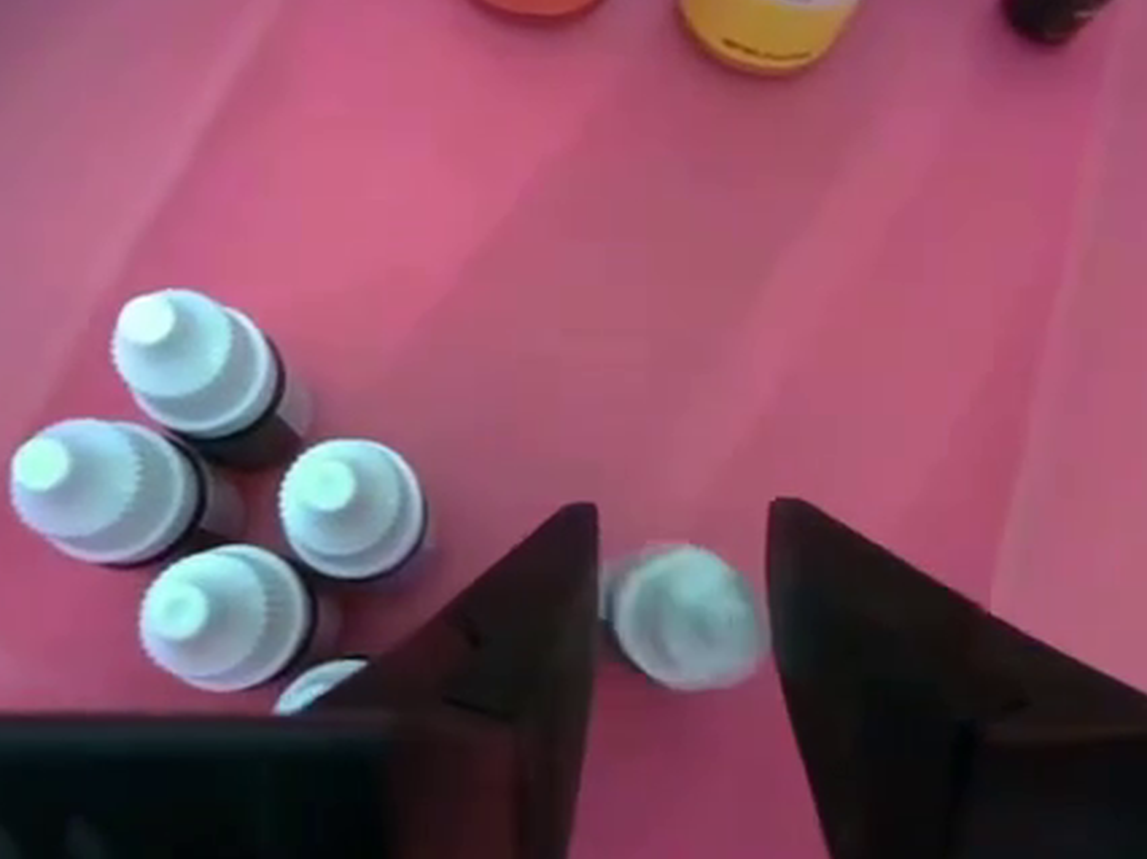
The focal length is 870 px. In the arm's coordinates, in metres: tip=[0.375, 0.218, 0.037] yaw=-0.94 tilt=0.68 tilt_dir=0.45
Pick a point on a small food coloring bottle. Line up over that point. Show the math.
Small food coloring bottle: pixel (685, 623)
Spot straight below the gripper: (681, 548)
Gap right in the image ≈ 0.001 m
Gap up in the image ≈ -0.009 m
Image right, in the arm's axes = (cos(yaw), sin(yaw)) = (cos(-0.94), sin(-0.94)) = (0.590, -0.808)
Image up, in the arm's axes = (-sin(yaw), cos(yaw)) = (0.808, 0.590)
Move = gap right * image right + gap up * image up = 0.001 * (0.590, -0.808) + (-0.009) * (0.808, 0.590) = (-0.007, -0.006) m
Target = tip + move = (0.375, 0.218) + (-0.007, -0.006) = (0.368, 0.212) m
Distance to move = sqrt((-0.007)^2 + (-0.006)^2) = 0.009 m
Lined up before moving (within 0.02 m)? 0.009 < 0.02, so yes
